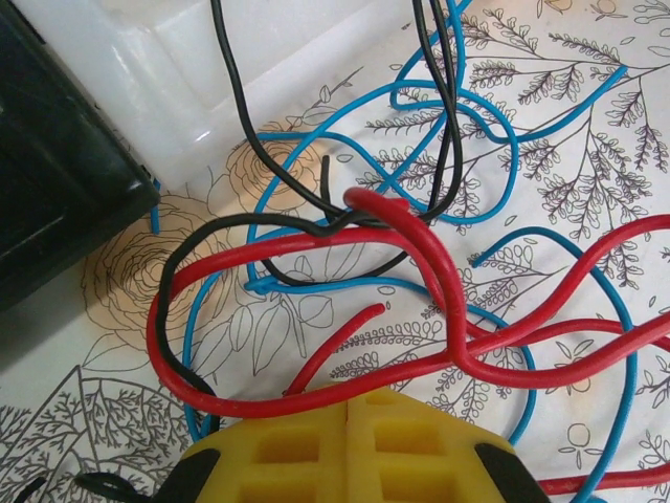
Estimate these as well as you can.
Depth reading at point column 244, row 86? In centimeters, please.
8 cm
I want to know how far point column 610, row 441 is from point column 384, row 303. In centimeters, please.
6 cm
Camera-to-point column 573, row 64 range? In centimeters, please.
14 cm
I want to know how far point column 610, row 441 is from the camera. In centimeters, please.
10 cm
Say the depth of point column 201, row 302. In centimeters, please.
10 cm
